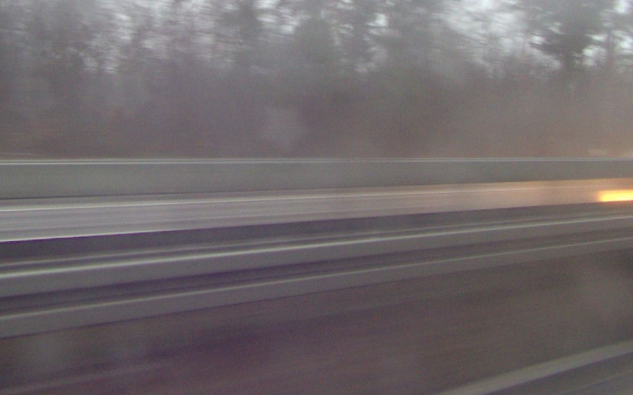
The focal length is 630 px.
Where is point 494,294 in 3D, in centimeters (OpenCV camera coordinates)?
(148, 78, 570)

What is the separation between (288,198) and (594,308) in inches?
103

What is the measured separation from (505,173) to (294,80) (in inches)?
1153

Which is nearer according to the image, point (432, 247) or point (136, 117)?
point (432, 247)

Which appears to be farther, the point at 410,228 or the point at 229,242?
the point at 410,228

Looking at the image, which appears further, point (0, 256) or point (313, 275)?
point (313, 275)

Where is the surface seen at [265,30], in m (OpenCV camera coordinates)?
(-2.65, -8.44, 32.32)

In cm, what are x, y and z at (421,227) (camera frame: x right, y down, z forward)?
(76, 21, 488)

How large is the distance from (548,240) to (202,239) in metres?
3.09

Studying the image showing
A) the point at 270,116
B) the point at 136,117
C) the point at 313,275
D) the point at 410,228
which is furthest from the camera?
the point at 270,116

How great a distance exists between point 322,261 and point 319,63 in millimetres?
31198

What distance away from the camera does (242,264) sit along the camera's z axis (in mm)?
3766

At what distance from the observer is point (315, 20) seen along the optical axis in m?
33.6

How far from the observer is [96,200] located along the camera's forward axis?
11.1ft

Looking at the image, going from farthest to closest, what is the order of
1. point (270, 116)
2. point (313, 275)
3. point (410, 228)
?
point (270, 116), point (410, 228), point (313, 275)

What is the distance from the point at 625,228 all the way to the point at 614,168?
57 cm

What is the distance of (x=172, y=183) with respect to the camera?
3579mm

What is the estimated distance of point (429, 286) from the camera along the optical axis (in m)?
5.67

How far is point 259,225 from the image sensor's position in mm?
4784

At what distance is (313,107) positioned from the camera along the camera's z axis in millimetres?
35701

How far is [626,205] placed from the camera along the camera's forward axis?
25.8 ft

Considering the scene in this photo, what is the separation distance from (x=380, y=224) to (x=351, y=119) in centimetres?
3182

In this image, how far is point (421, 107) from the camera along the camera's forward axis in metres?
49.2
